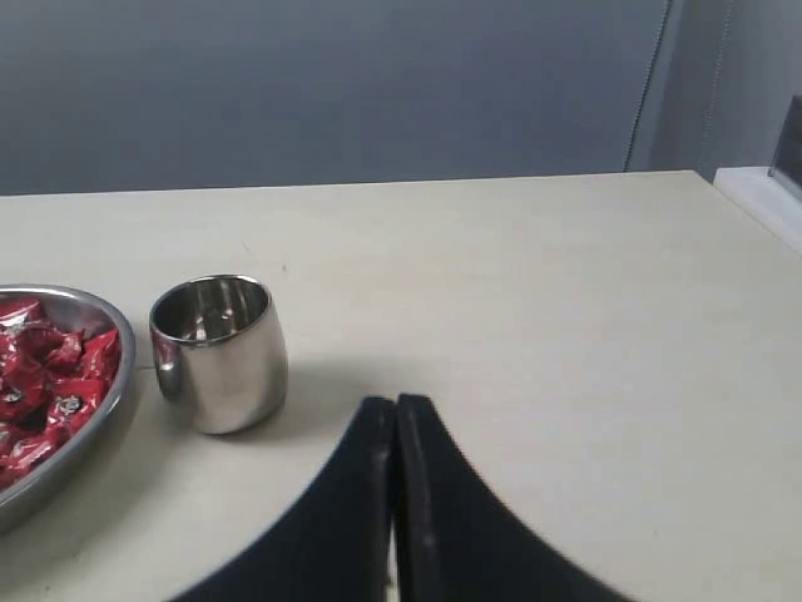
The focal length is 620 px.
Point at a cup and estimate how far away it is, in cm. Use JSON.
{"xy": [219, 354], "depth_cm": 32.8}
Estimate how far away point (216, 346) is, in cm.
32.5
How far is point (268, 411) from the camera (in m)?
0.36
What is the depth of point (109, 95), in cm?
85.3
